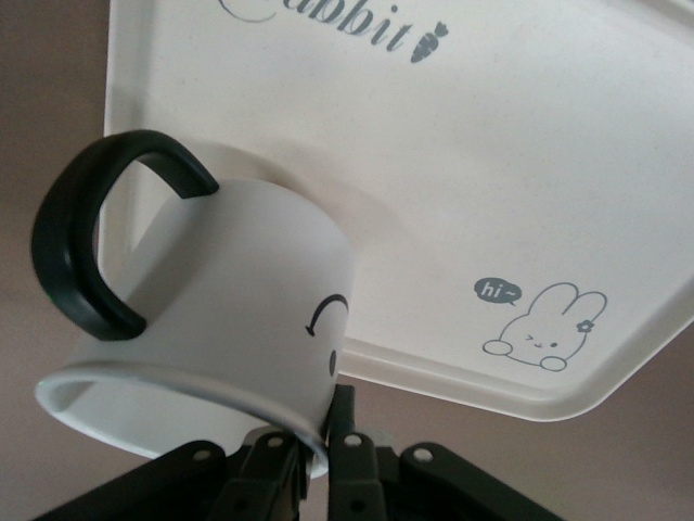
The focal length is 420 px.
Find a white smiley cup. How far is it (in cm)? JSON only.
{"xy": [213, 342], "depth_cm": 12.0}
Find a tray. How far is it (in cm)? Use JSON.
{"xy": [497, 149], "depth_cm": 18.5}
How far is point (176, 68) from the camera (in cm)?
16.6
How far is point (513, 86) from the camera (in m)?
0.171
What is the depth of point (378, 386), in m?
0.272
